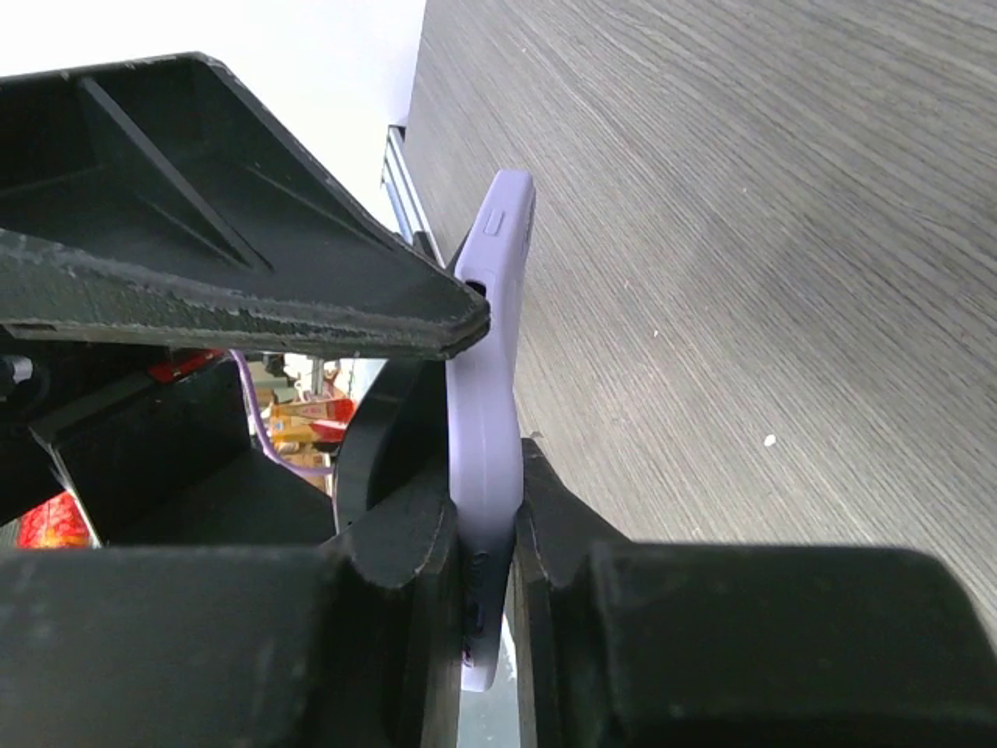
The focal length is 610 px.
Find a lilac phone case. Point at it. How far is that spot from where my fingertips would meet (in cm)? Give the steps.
Where the fingertips would meet: pixel (489, 447), depth ≈ 14.9 cm
Lilac phone case: pixel (486, 452), depth ≈ 9.7 cm
Ahead = object depth - fingertip depth = 9.7 - 14.9 = -5.2 cm
Right of the fingertips ≈ 0.1 cm
Down from the fingertips ≈ -0.5 cm
Straight-line distance = √(ahead² + right² + down²) = √((-5.2)² + 0.1² + (-0.5)²) = 5.2 cm
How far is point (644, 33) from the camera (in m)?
0.286
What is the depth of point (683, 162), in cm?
26.5
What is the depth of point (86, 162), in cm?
11.2
